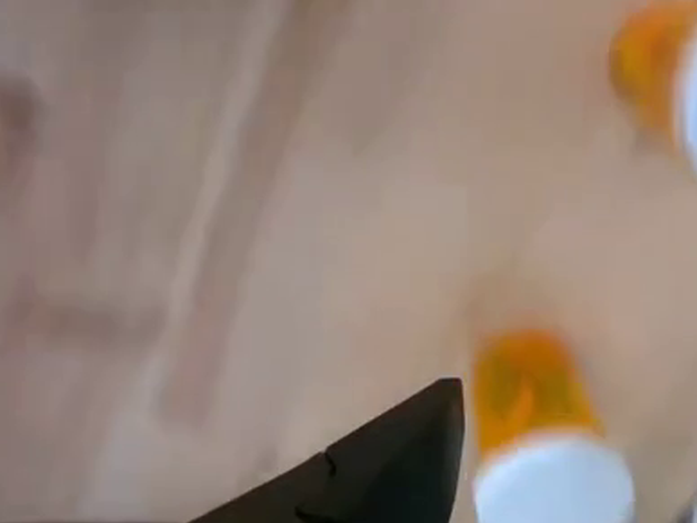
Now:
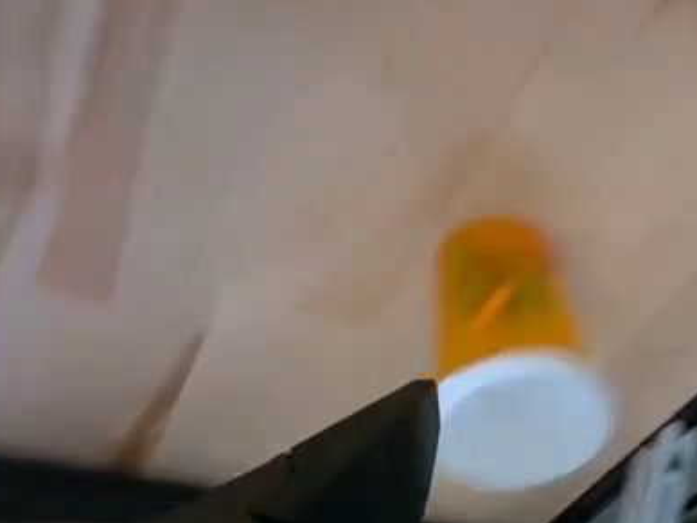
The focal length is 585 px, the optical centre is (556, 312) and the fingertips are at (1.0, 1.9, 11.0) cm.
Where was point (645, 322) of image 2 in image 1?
[657, 410]
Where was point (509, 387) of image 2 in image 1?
[540, 467]
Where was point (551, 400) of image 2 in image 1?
[576, 475]
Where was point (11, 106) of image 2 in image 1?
[149, 269]
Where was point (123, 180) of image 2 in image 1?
[224, 323]
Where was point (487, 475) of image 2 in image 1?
out of view
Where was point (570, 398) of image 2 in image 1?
[592, 470]
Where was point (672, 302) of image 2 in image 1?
[676, 389]
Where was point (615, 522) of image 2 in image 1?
out of view
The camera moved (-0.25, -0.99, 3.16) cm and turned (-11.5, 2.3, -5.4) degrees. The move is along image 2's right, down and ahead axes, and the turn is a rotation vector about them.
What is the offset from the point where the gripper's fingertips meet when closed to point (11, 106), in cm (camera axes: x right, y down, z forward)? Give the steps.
Match in image 1: (149, 269)
Lens distortion: small
Corrected for the turn = (149, 269) rotated by (11.5, -2.3, 5.4) degrees = (106, 101)
Disparity in x = 106 - 11 = 95 px
Pixels from centre = 106 - 556 = -450 px
Depth = (focal length * move right - pixels from centre * move ahead) / disparity = (585 * (-0.25) - (-450) * 3.16) / 95 = (-146.25 - (-1422)) / 95 = 1275.75 / 95 = 13.4 cm
Right of the camera = (x - centre x) * depth / focal length = (11 - 556) * 13.4 / 585 = -12.5 cm
Down from the camera = (y - centre y) * depth / focal length = (106 - 312) * 13.4 / 585 = -4.7 cm
Offset = (right, down, depth) - fingertips = (-12.5, -4.7, 13.4) - (1.0, 1.9, 11.0) = (-13.5, -6.6, 2.4) cm
Would the fingertips close on that exact spot? no
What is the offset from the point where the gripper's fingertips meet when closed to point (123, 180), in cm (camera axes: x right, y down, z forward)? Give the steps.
Match in image 1: (224, 323)
Lens distortion: small
Corrected for the turn = (224, 323) rotated by (11.5, -2.3, 5.4) degrees = (190, 169)
Disparity in x = 190 - 123 = 67 px
Pixels from centre = 190 - 556 = -366 px
Depth = (focal length * move right - pixels from centre * move ahead) / disparity = (585 * (-0.25) - (-366) * 3.16) / 67 = (-146.25 - (-1156.56)) / 67 = 1010.31 / 67 = 15.1 cm
Right of the camera: about -11.4 cm
Down from the camera: about -3.5 cm
Offset = (right, down, depth) - fingertips = (-11.4, -3.5, 15.1) - (1.0, 1.9, 11.0) = (-12.4, -5.4, 4.1) cm
Would the fingertips close on that exact spot? no
